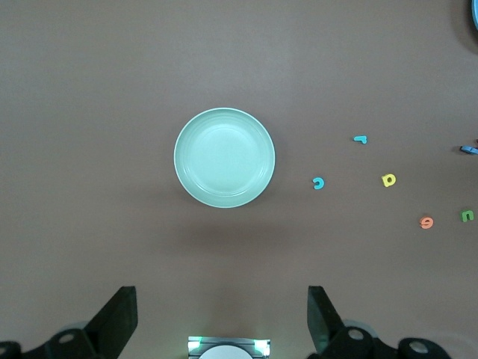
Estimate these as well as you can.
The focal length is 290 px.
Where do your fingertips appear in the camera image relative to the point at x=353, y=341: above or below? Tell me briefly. The fingertips appear above the point at x=353, y=341 in the camera image.
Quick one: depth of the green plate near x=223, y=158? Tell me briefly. Its depth is about 58.6cm.
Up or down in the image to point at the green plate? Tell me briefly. Up, in the camera frame.
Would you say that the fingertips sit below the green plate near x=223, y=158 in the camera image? Yes.
